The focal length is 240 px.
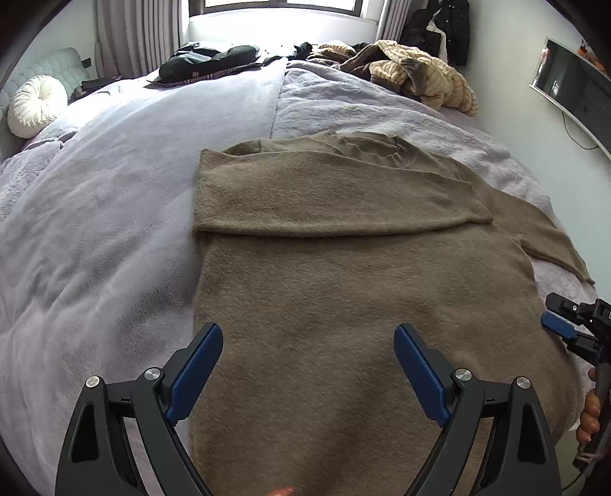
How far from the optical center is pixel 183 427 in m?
0.115

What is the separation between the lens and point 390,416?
12.9 centimetres

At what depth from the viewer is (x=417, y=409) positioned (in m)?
0.131

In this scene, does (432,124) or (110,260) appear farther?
(432,124)

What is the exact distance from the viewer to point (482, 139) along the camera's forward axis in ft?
1.428

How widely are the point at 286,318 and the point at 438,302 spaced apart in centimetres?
13.2

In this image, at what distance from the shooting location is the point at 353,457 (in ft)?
0.356

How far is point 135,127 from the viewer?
29.3 centimetres

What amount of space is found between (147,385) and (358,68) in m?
0.903

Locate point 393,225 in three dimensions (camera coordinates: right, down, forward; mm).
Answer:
(89, -36, 231)

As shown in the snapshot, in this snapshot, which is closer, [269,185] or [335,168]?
[269,185]

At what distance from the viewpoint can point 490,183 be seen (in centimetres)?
34.3

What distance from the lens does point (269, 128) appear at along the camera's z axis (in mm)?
336

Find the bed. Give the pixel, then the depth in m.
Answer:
[115,229], 0.190 m

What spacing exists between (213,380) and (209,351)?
57 mm

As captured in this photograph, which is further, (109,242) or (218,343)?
(109,242)

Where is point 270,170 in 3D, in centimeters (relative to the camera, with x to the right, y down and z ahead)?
(-4.2, -10.3, 25.4)

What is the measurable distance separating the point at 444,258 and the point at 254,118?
1.196ft
